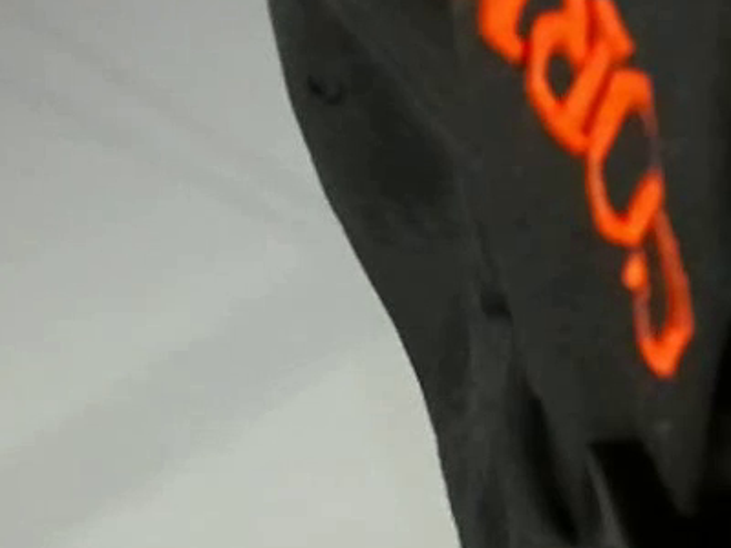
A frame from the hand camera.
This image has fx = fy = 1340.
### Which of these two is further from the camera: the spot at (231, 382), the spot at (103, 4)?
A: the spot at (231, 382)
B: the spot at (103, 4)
B

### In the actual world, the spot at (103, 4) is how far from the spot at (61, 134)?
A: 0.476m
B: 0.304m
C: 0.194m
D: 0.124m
D

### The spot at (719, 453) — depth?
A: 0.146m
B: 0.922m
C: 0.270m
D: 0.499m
A

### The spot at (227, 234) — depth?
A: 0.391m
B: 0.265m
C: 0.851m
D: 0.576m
C

